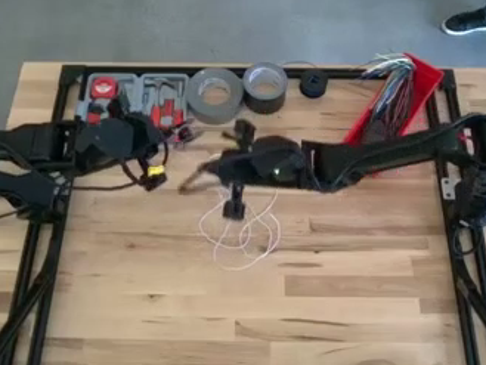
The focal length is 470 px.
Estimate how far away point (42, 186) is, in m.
0.93
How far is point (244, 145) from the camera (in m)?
0.87
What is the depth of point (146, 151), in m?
0.85
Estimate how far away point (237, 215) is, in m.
0.82
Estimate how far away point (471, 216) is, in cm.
92.8
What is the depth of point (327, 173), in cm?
76.8
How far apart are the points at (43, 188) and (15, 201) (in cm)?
5.5
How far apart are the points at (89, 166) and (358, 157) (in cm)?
43.8
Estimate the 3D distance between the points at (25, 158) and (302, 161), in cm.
42.7
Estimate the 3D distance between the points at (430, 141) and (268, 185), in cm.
27.9
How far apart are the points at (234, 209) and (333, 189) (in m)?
0.17
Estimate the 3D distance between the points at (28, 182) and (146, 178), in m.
0.25
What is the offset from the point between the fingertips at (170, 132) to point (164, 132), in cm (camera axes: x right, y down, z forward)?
-0.8, 0.1, -2.0
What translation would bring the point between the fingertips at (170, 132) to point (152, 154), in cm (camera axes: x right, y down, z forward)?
-2.0, 4.3, -6.9
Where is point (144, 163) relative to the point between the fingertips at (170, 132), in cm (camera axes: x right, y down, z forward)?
-3.6, 5.9, -7.1
